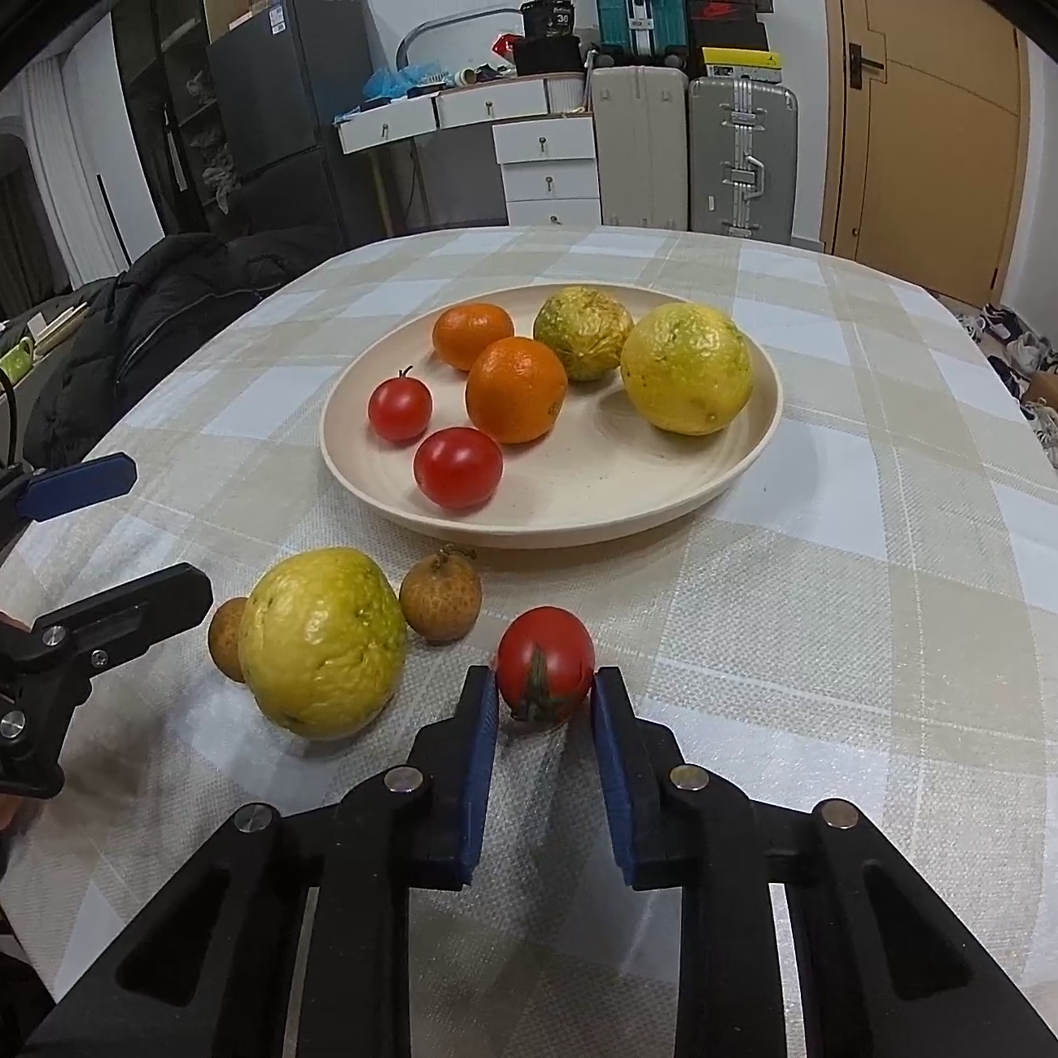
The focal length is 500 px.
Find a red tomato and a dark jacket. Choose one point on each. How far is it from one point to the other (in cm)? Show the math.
Red tomato: pixel (545, 664), depth ≈ 11.8 cm
Dark jacket: pixel (153, 326), depth ≈ 51.7 cm
Difference in the image plane ≈ 69.5 cm
Depth difference = 51.7 − 11.8 = 39.9 cm
Distance = √(difference in the image plane² + depth difference²) = √(69.5² + 39.9²) = 80.1 cm
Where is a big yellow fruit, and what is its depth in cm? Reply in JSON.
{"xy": [324, 644], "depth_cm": 11.1}
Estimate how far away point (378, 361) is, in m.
0.233
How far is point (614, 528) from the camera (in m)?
0.144
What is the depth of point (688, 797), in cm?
7.2
